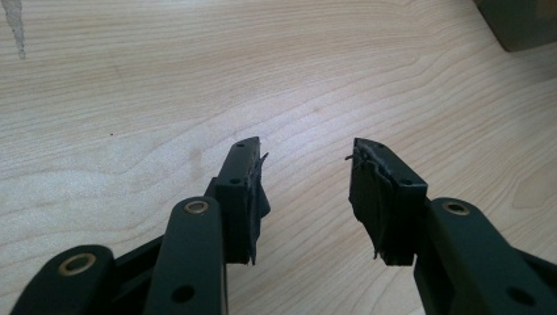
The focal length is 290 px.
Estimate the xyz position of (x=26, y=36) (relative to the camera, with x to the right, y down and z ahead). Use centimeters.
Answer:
(-11.7, -5.6, 13.1)

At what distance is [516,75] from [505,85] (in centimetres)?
2.7

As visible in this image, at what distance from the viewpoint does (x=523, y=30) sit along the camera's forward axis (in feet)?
0.826

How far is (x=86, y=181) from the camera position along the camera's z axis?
0.122 metres

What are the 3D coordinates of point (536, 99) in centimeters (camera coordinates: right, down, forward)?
(23.9, -5.4, 26.2)

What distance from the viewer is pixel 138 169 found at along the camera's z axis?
130mm

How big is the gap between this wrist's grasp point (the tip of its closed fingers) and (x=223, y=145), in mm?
53

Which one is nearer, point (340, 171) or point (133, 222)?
point (133, 222)

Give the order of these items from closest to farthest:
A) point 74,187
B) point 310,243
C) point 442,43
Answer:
point 74,187, point 310,243, point 442,43

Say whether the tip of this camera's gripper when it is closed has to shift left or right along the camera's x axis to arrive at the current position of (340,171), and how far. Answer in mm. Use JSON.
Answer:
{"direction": "right", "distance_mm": 26}

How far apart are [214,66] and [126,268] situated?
0.398 feet

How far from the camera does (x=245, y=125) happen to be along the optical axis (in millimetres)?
155

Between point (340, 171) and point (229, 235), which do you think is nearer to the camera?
point (229, 235)

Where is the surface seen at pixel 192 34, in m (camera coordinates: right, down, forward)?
(-0.049, -0.070, 0.161)

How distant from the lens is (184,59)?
15.4 cm

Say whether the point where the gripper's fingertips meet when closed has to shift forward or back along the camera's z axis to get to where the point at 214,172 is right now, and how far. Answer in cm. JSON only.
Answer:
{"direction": "forward", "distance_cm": 3.0}

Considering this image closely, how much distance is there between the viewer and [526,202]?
21.3 cm

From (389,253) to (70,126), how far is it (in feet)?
0.455

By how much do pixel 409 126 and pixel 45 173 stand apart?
205 mm

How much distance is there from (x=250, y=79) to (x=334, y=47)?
6.9cm

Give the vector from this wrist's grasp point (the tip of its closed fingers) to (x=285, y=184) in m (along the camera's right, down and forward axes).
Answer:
(-0.006, 0.012, 0.041)

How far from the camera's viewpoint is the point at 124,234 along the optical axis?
121mm

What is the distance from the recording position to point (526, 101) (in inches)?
10.01

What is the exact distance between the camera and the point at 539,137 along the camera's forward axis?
244mm

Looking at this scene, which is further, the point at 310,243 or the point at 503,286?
the point at 310,243

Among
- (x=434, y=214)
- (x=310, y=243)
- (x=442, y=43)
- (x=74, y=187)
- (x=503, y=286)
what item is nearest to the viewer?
(x=503, y=286)

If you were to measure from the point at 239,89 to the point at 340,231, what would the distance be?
0.096 m
